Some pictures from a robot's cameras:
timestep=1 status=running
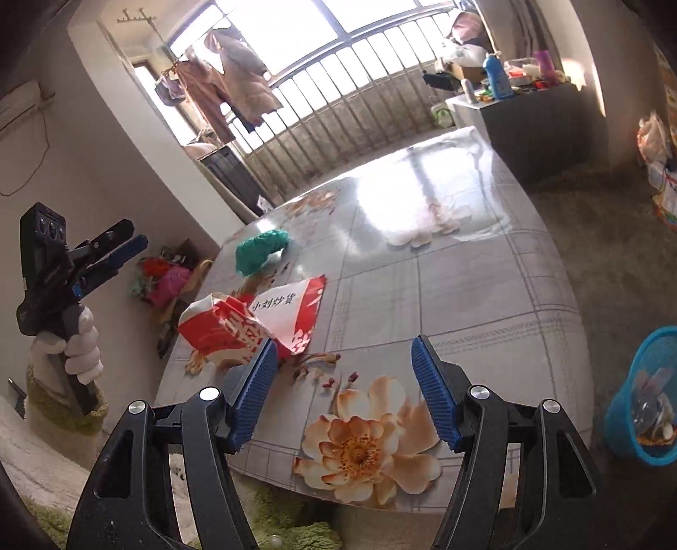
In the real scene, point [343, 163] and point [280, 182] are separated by 66 centimeters, point to point.
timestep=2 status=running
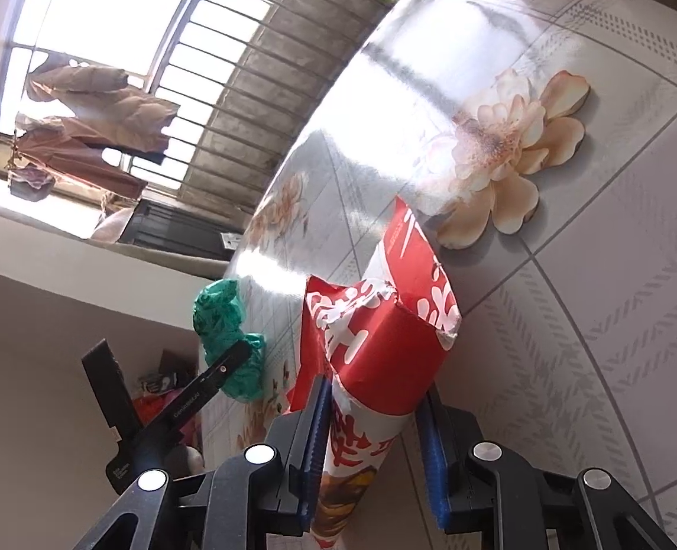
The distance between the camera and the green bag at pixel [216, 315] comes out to 32 centimeters.
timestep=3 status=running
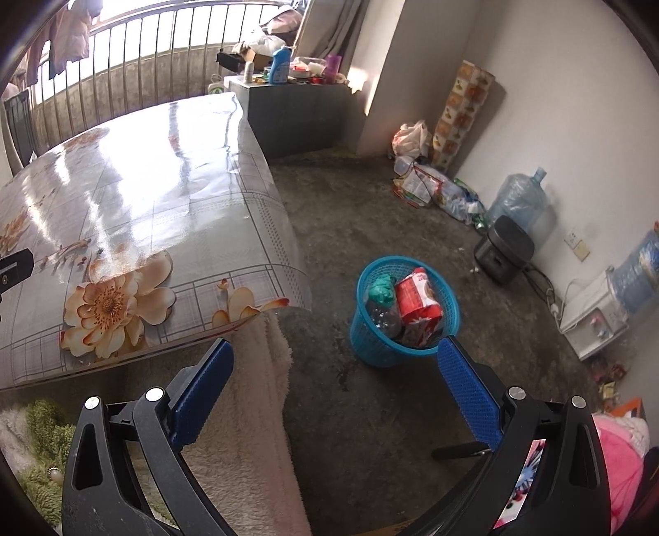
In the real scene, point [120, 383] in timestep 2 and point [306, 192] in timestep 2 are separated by 25 centimeters, point to point.
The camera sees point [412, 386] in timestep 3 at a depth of 60 centimeters.
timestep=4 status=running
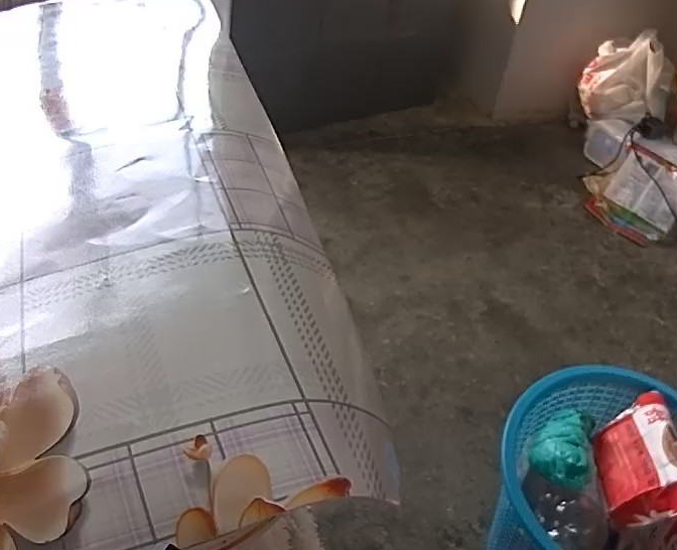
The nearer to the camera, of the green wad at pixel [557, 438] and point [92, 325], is point [92, 325].
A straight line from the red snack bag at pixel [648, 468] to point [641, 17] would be 126 centimeters long.
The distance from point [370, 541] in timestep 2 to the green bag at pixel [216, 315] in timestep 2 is 23 centimeters.
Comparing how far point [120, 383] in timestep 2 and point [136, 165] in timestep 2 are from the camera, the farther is point [136, 165] in timestep 2.
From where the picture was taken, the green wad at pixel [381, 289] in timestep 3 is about 50 centimeters away.
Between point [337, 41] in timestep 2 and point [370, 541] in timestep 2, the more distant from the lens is point [337, 41] in timestep 2.
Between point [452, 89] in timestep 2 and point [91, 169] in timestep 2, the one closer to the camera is point [452, 89] in timestep 2.
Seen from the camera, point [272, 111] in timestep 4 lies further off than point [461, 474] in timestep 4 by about 51 centimeters.
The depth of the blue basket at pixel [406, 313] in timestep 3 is 51 centimeters.
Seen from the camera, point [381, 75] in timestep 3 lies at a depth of 95 centimeters.
